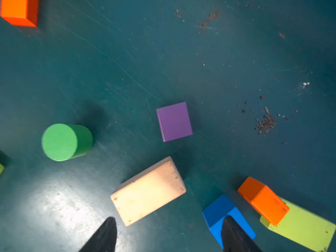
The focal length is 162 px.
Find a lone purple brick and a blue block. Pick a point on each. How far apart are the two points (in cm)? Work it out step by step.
Lone purple brick: pixel (174, 122), depth ≈ 15.0 cm
Blue block: pixel (219, 211), depth ≈ 14.9 cm
Offset across the image ≈ 8.8 cm
Depth offset = 15.0 − 14.9 = 0.1 cm
Total distance = √(offset across the image² + depth offset²) = √(8.8² + 0.1²) = 8.8 cm
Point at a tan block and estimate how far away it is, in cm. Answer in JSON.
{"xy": [148, 190], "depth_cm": 13.5}
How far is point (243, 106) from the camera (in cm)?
16.6
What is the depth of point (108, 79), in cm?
16.4
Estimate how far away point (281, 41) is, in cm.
16.7
